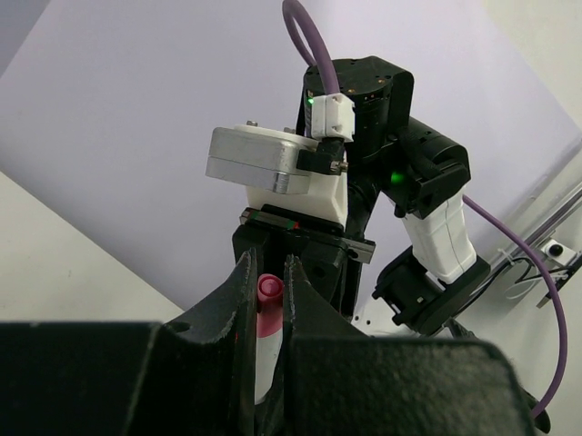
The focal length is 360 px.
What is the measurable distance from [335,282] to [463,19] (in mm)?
742

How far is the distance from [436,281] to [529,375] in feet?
2.302

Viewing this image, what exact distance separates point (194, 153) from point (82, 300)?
342 millimetres

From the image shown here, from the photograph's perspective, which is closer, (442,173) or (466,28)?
(442,173)

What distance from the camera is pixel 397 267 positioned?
0.496 m

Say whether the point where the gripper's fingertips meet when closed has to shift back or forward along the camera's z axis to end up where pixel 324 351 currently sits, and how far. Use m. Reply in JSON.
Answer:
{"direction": "back", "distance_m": 0.116}

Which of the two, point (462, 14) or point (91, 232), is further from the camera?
point (91, 232)

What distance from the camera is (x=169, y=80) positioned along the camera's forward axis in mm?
697

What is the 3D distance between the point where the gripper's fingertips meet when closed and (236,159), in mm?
48

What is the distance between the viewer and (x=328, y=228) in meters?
0.197

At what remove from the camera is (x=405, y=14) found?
68.9cm

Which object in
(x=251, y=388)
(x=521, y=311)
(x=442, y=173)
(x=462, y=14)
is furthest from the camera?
(x=521, y=311)

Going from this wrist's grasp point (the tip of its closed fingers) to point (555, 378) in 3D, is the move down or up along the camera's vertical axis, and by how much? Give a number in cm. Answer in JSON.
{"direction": "down", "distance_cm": 15.7}

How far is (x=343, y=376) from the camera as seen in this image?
3.2 centimetres

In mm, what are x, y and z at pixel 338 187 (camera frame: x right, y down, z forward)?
(25, -17, 184)

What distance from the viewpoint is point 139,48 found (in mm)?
681

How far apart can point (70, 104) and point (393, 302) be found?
0.707m

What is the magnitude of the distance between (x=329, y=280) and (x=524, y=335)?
967mm

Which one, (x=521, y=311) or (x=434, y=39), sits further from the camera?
(x=521, y=311)

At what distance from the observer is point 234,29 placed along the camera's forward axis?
679 millimetres

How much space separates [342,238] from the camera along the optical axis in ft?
0.640

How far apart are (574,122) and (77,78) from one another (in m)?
1.032

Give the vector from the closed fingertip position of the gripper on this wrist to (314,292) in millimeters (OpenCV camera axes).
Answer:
(13, 3, -49)

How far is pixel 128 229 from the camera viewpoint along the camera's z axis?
764 mm

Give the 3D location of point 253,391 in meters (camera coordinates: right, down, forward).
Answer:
(-0.007, 0.034, 0.070)

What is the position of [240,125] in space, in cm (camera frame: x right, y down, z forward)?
(-2.2, -4.3, 16.1)

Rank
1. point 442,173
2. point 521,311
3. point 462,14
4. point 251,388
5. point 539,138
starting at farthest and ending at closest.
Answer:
point 521,311
point 539,138
point 462,14
point 442,173
point 251,388
